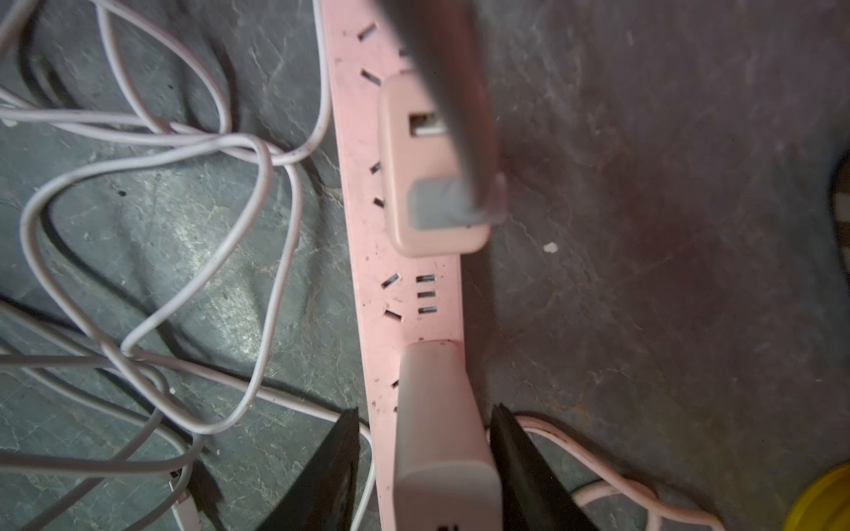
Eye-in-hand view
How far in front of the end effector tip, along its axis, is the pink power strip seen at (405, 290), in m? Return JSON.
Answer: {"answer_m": 0.041}
